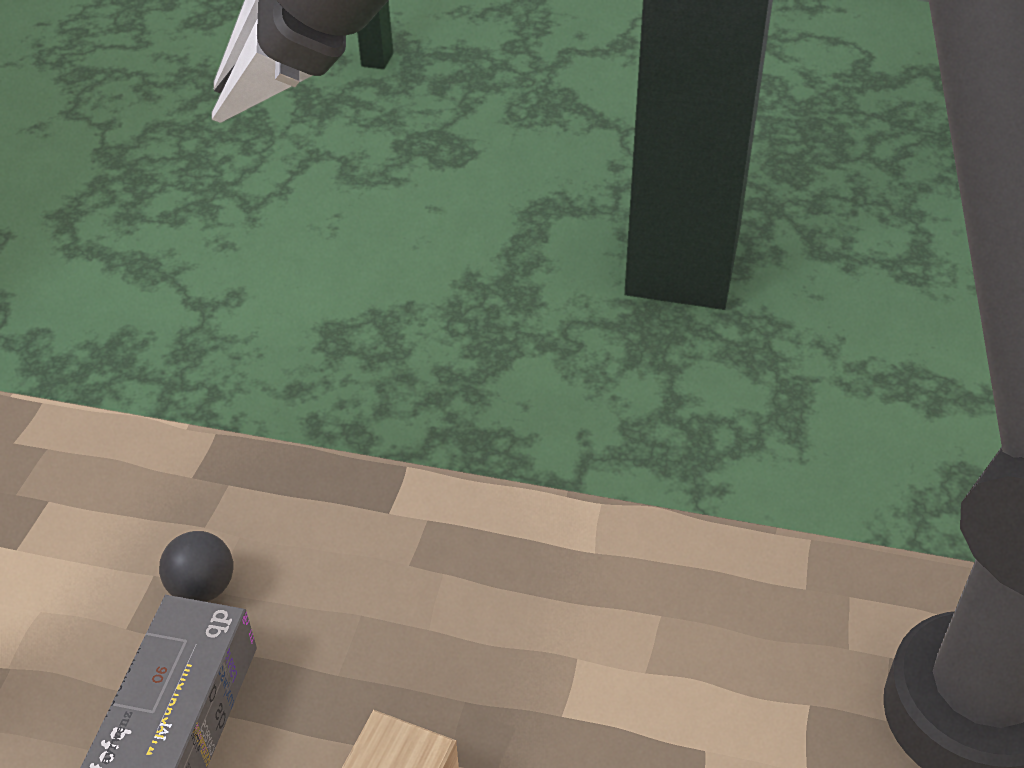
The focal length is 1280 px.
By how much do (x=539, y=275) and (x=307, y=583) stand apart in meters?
1.356

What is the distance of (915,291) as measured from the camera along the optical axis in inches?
78.58

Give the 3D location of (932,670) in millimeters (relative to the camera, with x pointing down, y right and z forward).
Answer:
(142, 209, 634)

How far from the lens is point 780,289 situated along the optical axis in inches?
78.90

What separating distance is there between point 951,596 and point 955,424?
115.8 cm

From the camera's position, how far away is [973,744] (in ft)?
1.989

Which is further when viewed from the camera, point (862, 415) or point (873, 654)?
point (862, 415)

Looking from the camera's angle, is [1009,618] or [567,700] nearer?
[1009,618]

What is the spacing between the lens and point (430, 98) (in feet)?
7.858

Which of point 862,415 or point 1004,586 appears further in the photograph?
point 862,415

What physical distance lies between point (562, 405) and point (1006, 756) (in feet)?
4.110

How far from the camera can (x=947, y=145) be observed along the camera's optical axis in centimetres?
226.5

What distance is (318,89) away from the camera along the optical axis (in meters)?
2.422

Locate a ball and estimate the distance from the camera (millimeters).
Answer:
(196, 566), 685 millimeters

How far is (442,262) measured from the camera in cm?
206.2

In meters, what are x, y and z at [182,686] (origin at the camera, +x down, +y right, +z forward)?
(0.149, -0.162, 0.631)

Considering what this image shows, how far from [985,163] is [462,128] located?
76.54 inches

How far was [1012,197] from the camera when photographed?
17.22 inches
